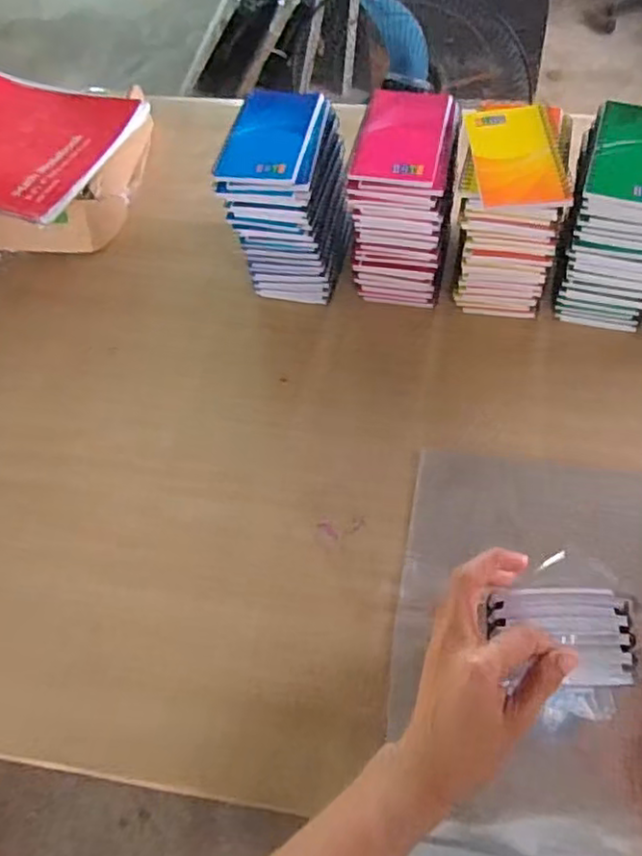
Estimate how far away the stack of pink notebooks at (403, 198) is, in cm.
70.0
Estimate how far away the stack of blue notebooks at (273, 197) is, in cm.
71.2
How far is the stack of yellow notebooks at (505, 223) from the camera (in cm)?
68.1
